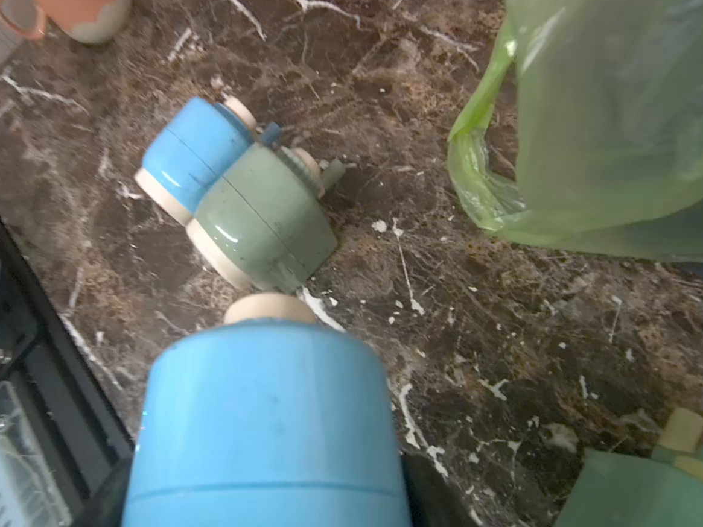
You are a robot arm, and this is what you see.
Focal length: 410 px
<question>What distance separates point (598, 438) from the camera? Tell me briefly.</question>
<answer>The distance between the lens and point (598, 438) is 0.234 meters.</answer>
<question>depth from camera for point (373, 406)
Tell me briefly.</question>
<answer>The distance from the camera to point (373, 406) is 0.081 meters.</answer>
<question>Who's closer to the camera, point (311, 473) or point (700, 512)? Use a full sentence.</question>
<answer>In this photo, of point (311, 473) and point (700, 512), the one closer to the camera is point (311, 473).</answer>
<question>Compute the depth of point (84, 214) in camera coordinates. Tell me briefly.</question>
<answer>The distance between the lens and point (84, 214) is 0.329 meters.</answer>
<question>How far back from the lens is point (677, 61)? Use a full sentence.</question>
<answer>Relative to the camera, point (677, 61) sits at a depth of 0.099 meters.</answer>
